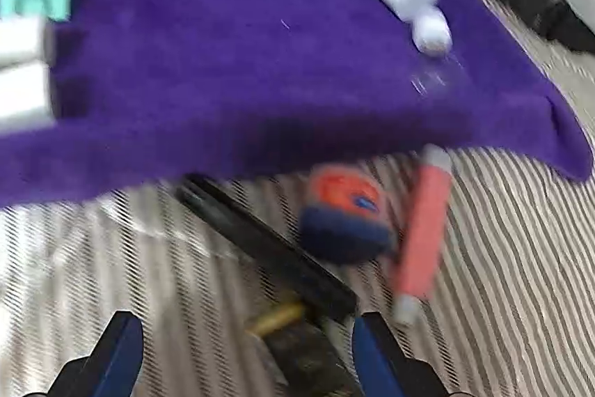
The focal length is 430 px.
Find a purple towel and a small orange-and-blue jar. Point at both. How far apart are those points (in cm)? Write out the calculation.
Purple towel: at (219, 60), depth ≈ 20.2 cm
Small orange-and-blue jar: at (348, 216), depth ≈ 15.3 cm
Gap across the image ≈ 9.1 cm
Depth gap = 20.2 − 15.3 = 4.9 cm
Straight-line distance = √(gap across the image² + depth gap²) = √(9.1² + 4.9²) = 10.3 cm
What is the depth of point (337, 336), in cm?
15.2
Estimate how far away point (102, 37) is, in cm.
20.0
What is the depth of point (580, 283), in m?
0.179
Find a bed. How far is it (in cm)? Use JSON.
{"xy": [567, 283], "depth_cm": 17.9}
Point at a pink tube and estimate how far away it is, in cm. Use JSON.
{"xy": [421, 236], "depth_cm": 16.5}
